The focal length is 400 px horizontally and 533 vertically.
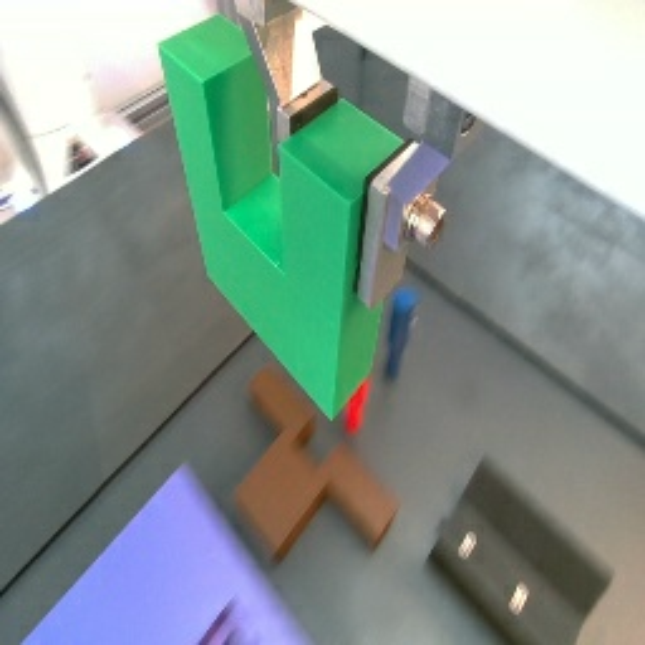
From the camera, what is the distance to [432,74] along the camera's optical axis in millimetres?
76

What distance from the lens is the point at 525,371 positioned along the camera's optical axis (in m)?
0.47

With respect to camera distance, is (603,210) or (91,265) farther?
(603,210)

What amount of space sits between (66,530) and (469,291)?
0.49 metres

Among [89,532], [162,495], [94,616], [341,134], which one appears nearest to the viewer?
[341,134]

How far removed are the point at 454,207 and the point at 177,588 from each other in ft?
1.47

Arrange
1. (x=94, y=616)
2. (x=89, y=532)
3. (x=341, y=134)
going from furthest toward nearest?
(x=89, y=532)
(x=94, y=616)
(x=341, y=134)

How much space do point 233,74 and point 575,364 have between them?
44.8 centimetres

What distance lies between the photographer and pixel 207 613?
300mm

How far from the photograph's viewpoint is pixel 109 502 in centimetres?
39.7

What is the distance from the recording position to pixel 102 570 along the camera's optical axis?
1.036ft

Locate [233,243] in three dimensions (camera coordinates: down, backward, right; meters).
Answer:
(-0.030, -0.193, -0.040)

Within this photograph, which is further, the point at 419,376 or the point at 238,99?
the point at 419,376

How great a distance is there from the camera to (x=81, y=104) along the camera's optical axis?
19.04 inches

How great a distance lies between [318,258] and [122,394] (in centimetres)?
34.1

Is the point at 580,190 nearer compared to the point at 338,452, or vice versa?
the point at 338,452

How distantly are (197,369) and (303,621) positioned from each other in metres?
0.23

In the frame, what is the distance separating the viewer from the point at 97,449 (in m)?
0.40

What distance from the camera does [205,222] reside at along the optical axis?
0.21 m

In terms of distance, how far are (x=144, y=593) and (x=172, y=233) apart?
27.0 cm

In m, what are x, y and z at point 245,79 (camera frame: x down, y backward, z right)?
(-0.077, -0.163, -0.029)

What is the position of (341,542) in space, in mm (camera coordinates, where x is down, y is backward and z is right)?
(156, -375, 25)

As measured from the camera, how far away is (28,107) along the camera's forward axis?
436mm
